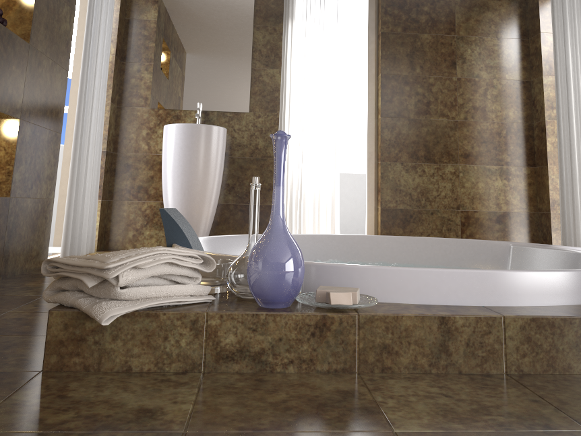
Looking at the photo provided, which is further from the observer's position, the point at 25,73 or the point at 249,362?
the point at 25,73

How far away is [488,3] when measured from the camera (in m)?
4.63

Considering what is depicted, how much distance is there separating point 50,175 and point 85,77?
65 centimetres

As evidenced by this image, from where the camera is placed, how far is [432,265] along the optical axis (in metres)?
3.10

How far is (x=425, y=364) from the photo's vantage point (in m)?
1.38

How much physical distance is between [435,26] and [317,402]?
4.08 meters

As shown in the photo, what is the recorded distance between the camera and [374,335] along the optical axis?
1.37 m

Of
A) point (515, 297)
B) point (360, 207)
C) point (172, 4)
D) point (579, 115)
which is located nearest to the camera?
point (515, 297)

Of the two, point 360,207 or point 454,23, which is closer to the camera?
point 454,23

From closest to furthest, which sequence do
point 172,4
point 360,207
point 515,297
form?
point 515,297 < point 172,4 < point 360,207

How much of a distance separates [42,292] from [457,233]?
3.19 meters

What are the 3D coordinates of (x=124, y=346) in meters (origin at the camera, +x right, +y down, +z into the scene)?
(-0.35, 0.26, 1.34)

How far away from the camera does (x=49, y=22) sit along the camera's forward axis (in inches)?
114

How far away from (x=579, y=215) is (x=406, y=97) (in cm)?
152

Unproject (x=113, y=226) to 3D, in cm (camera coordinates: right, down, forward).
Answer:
(-131, 5, 449)

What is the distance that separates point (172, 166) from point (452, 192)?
2.18 metres

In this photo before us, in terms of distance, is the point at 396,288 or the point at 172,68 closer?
the point at 396,288

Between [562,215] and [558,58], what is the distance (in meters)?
1.15

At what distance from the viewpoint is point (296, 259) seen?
4.57 feet

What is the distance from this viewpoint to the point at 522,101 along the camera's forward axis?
466cm

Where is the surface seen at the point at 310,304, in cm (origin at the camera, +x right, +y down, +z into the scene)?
(5, 19, 138)

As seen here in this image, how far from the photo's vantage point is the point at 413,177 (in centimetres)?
462

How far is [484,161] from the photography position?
4649 mm
